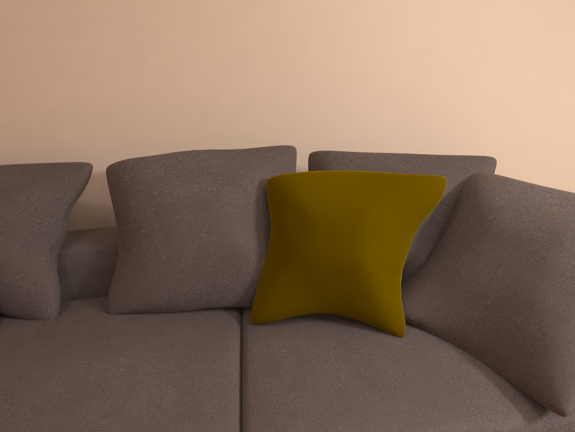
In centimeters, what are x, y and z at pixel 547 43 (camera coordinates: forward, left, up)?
(241, -126, 83)

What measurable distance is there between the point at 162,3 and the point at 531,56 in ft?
5.78

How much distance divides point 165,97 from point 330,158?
851mm

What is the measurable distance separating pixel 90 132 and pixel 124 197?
0.62 meters

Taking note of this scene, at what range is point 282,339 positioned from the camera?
1663 millimetres

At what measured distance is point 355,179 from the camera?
1767 mm

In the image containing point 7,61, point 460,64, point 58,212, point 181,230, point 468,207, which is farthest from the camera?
point 460,64

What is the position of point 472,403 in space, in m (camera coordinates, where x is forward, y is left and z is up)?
(1.32, -0.49, -0.50)

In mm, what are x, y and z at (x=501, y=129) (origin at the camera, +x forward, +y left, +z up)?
(2522, -1082, 437)

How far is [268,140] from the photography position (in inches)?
96.1

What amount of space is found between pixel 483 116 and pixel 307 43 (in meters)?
0.96

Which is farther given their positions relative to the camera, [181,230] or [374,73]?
[374,73]

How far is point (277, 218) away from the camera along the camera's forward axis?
1783 mm

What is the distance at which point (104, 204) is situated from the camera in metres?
2.47

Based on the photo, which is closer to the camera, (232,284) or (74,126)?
(232,284)

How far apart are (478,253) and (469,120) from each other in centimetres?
115

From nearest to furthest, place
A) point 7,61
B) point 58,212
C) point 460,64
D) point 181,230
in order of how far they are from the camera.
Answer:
point 181,230 < point 58,212 < point 7,61 < point 460,64

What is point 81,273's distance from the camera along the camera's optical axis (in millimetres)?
2084

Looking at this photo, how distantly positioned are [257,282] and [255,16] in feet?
4.01

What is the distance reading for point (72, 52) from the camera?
224 cm

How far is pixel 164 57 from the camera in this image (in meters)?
2.28

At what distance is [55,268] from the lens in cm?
198
